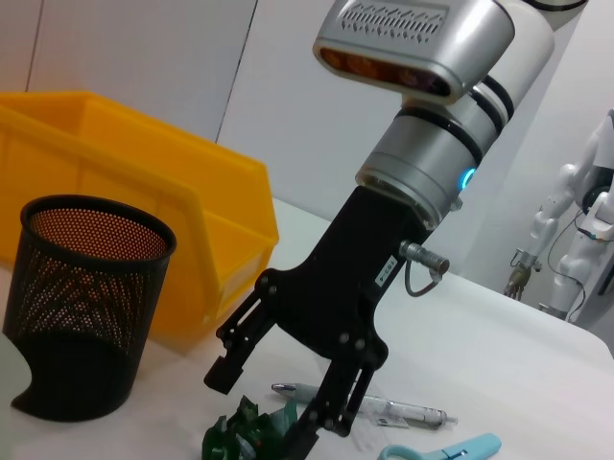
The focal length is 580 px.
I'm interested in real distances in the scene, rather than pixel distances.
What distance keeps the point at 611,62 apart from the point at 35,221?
91.46 inches

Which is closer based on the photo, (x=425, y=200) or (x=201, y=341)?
(x=425, y=200)

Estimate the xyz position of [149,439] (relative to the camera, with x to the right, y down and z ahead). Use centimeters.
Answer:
(-8.6, 11.9, 33.7)

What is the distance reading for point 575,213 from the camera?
2219 millimetres

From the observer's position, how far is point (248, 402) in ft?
1.127

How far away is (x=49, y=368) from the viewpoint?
317 millimetres

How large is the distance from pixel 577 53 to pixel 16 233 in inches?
87.81

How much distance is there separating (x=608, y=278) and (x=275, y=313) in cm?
181.5

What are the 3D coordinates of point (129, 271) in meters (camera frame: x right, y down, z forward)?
(-0.088, 0.020, 0.301)

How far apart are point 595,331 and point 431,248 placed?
135.8cm

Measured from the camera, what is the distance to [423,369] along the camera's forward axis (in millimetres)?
527

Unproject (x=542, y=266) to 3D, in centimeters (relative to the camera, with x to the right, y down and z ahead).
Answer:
(97.0, 14.0, 235.7)

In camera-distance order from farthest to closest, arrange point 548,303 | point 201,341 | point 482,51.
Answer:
point 548,303 > point 201,341 > point 482,51

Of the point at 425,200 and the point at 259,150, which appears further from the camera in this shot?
the point at 259,150

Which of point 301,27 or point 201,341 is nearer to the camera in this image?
point 201,341

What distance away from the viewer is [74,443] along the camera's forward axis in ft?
1.037

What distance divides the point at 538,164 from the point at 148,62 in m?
2.033

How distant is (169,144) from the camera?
52.2 cm

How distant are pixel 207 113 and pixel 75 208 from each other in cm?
47.1

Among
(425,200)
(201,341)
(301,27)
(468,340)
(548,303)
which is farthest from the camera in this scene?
(548,303)

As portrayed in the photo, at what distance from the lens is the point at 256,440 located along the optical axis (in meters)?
0.318

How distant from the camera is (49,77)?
0.485 meters

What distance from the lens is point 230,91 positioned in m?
0.837
